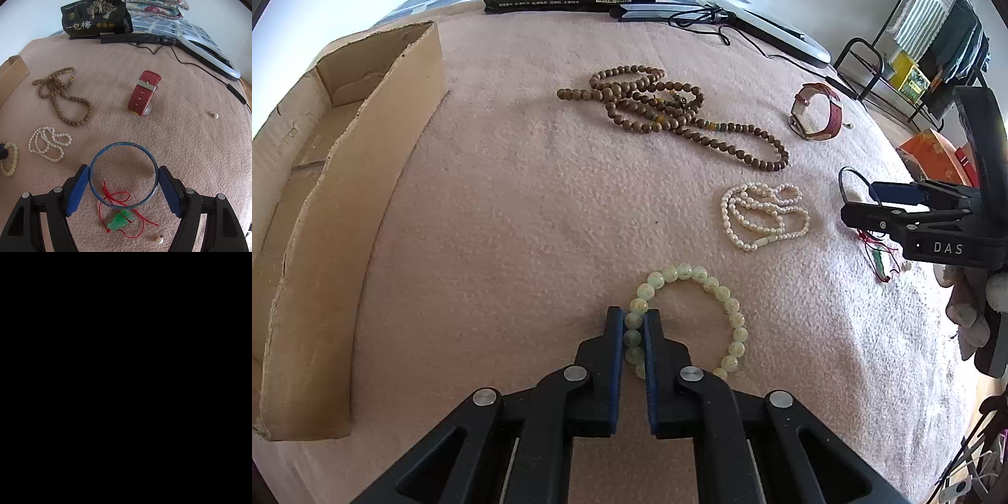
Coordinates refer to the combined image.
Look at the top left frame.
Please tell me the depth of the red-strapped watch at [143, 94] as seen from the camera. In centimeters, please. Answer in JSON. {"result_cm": 11.7}
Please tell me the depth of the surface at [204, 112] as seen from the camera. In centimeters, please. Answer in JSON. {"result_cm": 16.3}
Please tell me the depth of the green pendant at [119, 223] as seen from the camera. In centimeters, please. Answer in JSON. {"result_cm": 9.4}
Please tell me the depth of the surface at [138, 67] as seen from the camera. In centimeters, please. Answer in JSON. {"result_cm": 21.1}
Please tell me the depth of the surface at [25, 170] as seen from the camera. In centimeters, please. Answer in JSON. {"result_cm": 11.4}
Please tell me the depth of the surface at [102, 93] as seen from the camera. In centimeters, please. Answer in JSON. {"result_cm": 17.4}
